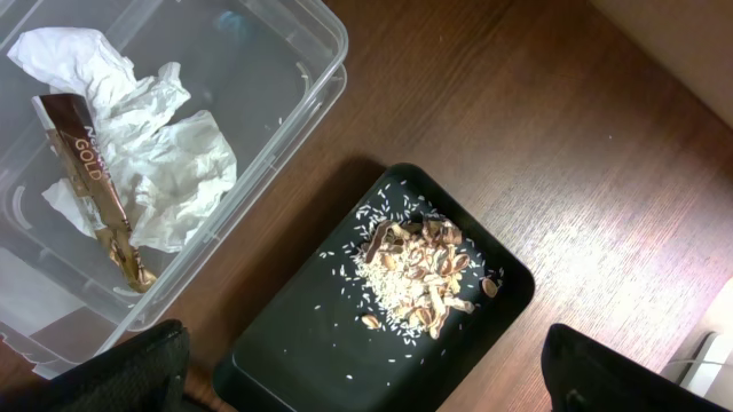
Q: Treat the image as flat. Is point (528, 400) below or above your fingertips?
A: Below
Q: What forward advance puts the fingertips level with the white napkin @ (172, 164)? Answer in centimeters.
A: 23.6 cm
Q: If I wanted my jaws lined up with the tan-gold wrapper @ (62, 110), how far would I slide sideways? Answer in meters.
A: 0.227 m left
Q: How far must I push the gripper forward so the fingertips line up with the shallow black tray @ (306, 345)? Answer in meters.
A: 0.206 m
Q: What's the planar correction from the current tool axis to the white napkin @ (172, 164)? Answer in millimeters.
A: 169 mm left and 31 mm down
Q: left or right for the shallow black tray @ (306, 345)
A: Left
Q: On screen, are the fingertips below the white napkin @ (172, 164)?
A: Yes
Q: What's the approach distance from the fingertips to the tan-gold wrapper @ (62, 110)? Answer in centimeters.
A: 20.7 cm
